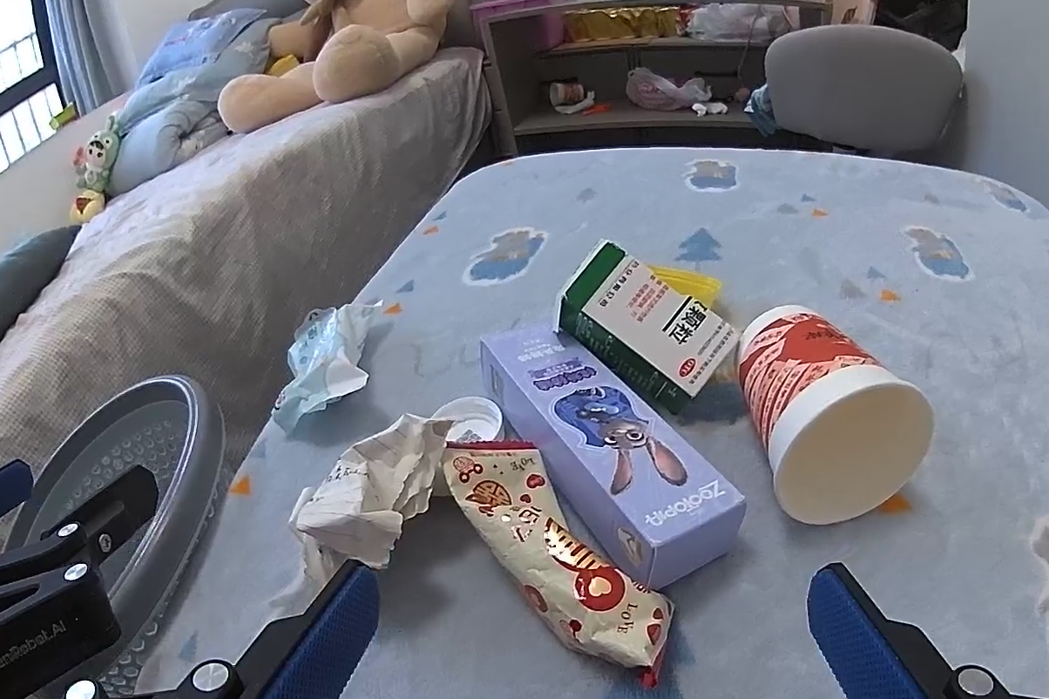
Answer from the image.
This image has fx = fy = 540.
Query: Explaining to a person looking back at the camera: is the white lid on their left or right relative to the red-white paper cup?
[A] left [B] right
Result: B
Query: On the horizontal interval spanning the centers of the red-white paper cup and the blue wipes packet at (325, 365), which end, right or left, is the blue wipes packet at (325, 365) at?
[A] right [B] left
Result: B
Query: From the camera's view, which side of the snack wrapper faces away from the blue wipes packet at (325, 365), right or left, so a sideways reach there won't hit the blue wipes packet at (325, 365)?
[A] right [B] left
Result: A
